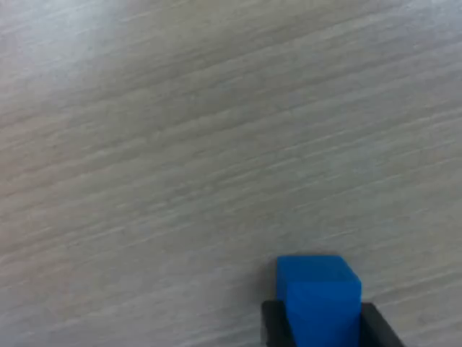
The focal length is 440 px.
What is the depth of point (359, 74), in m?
0.164
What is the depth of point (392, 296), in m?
0.179
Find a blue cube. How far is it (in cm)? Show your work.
Pixel: (318, 288)
Edge pixels: (283, 301), (360, 301)
Apparent size = 360 - 283 = 77 px
Physical size ≈ 2.5 cm
Distance from the camera = focal length * physical size / apparent size = 440 * 2.5 / 77 = 14.3 cm
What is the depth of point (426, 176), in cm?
17.1
